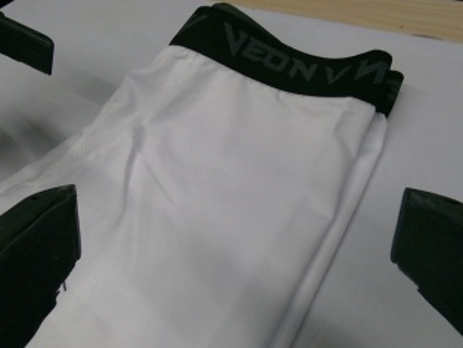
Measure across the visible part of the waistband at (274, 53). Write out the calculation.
Physical size ~ 15.0 cm
Opposite edges: (182, 25), (397, 90)
Size in pixels = sqrt((397 - 182)**2 + (90 - 25)**2) = 225 px
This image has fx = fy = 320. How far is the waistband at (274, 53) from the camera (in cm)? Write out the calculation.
Distance = focal length * physical size / size in pixels = 320 * 15.0 / 225 = 21.3 cm
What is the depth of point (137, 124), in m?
0.240
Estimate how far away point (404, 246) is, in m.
0.084
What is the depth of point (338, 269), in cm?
14.7
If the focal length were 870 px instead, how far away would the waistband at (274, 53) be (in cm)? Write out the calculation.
Distance = focal length * physical size / size in pixels = 870 * 15.0 / 225 = 58.0 cm
